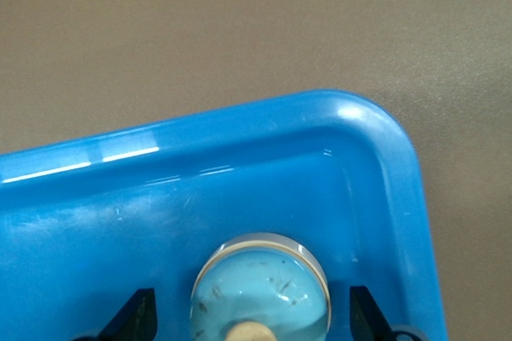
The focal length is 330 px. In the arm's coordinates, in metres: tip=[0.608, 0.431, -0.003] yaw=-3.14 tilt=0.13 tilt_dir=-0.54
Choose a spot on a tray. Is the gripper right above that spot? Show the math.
Tray: pixel (110, 214)
Going straight down, the gripper lands at: (252, 292)
Gap right in the picture ≈ -0.071 m
Gap up in the picture ≈ 0.039 m
Picture right, in the arm's axes = (cos(yaw), sin(yaw)) = (cos(-3.14), sin(-3.14)) = (-1.000, -0.002)
Picture up, in the arm's axes = (-sin(yaw), cos(yaw)) = (0.002, -1.000)
Move = gap right * picture right + gap up * picture up = -0.071 * (-1.000, -0.002) + 0.039 * (0.002, -1.000) = (0.071, -0.039) m
New position = tip + move = (0.608, 0.431) + (0.071, -0.039) = (0.679, 0.392) m
Distance to move = sqrt(0.071^2 + (-0.039)^2) = 0.081 m
Lined up (within 0.02 m)? 0.081 >= 0.02, so no
